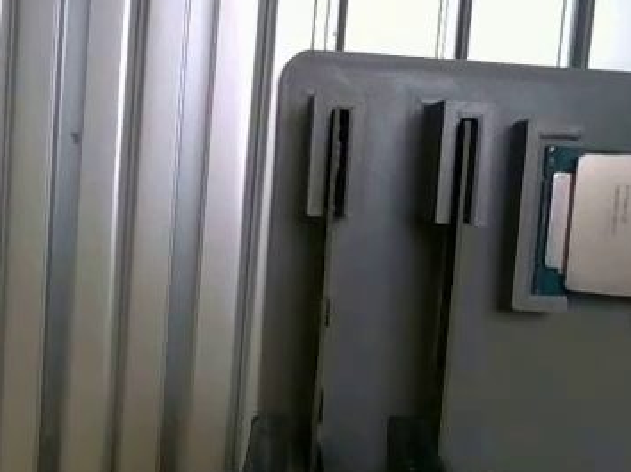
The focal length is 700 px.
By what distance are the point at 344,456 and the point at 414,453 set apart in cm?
9.9

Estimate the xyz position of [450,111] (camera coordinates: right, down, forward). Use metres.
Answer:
(0.037, -0.034, 0.196)

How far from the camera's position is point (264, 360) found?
0.746ft

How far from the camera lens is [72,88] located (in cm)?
22.1

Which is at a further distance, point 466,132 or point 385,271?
point 385,271

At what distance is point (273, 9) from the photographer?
0.725 ft

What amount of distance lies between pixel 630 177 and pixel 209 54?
133mm

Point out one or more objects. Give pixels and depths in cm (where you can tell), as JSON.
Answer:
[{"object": "grey holder", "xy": [603, 426], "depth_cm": 23.2}, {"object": "ram", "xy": [319, 333]}, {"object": "square silver chip", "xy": [626, 221], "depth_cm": 21.2}]

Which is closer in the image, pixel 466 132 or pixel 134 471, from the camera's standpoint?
pixel 466 132

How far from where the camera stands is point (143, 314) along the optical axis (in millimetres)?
225

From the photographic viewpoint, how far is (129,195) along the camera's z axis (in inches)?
8.77

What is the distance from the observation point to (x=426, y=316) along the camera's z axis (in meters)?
0.225

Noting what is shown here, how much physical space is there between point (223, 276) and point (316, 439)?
2.33 inches

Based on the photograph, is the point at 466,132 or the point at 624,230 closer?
the point at 466,132

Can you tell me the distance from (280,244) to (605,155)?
101mm

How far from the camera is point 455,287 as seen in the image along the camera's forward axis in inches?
7.87

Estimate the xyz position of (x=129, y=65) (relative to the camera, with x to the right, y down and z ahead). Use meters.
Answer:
(-0.059, -0.054, 0.219)

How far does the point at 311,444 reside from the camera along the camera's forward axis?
8.79 inches
